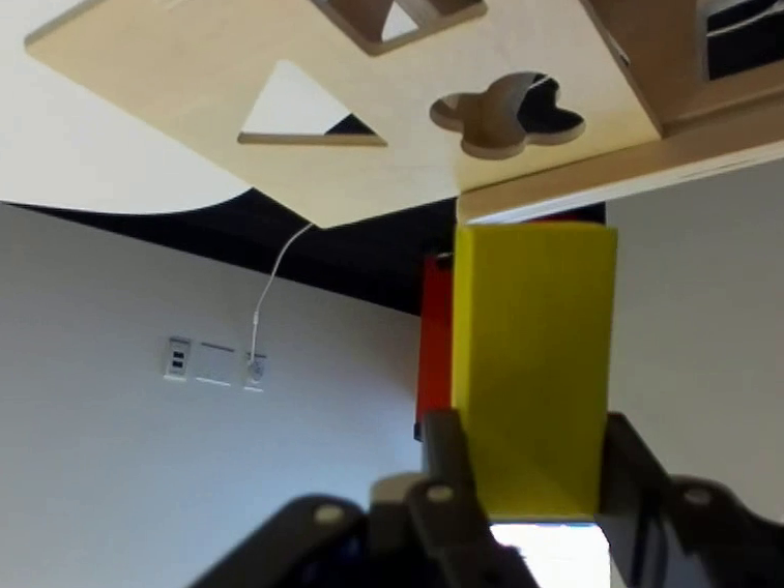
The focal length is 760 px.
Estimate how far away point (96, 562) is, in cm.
206.0
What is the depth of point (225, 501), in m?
2.263
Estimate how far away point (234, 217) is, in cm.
221.4
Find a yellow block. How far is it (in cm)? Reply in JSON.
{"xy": [531, 281], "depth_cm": 15.6}
